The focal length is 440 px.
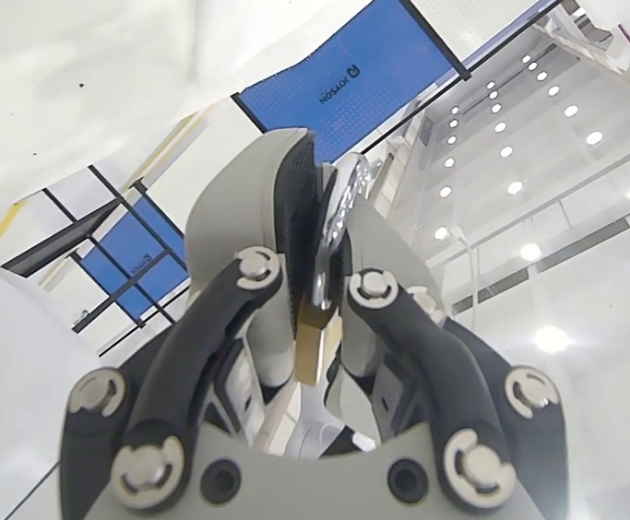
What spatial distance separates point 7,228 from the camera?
111.21 inches

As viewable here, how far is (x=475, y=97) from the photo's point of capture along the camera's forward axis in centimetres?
1148.9

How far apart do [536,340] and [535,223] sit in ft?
8.19

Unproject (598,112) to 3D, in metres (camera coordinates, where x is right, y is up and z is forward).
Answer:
(6.474, 3.300, 9.343)

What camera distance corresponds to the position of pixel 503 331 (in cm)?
969.3

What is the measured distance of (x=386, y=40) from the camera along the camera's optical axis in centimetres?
299.8

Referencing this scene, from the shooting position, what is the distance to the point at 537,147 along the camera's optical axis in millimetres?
10073

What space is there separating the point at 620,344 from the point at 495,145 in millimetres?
5267

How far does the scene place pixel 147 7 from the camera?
151 mm

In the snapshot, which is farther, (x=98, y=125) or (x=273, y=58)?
(x=273, y=58)

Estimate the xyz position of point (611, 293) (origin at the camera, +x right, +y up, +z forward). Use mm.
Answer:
(5816, -688, 8620)

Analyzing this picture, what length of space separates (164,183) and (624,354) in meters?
8.56

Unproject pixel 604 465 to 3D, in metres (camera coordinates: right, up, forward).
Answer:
(5.008, -3.556, 7.956)

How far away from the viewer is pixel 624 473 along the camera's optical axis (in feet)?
25.39

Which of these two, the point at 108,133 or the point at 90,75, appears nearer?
the point at 90,75

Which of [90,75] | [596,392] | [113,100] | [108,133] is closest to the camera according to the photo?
[90,75]

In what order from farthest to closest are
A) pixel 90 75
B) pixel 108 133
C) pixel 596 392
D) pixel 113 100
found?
1. pixel 596 392
2. pixel 108 133
3. pixel 113 100
4. pixel 90 75

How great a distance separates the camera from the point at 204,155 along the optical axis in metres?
4.34

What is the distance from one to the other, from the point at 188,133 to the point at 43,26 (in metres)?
4.44

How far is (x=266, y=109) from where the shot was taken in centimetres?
365.4

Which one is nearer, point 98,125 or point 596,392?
point 98,125

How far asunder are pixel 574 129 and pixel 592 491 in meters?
7.22

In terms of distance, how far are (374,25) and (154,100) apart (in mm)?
3179
